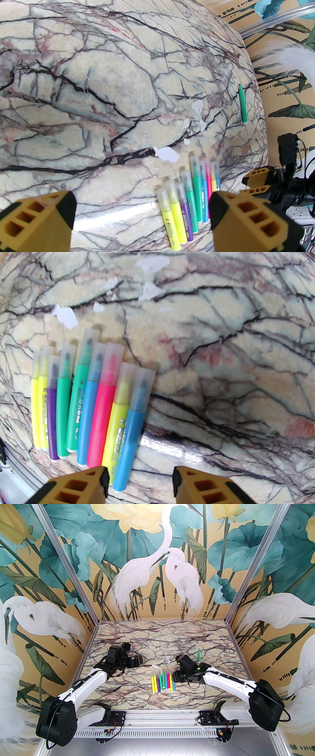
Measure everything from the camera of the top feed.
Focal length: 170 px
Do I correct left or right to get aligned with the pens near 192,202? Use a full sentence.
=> From the hand's current position, the pens near 192,202 are to the right.
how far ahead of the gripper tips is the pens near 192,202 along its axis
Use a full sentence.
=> Along the gripper's pointing direction, the pens near 192,202 lie ahead of the fingertips by 3.3 inches.
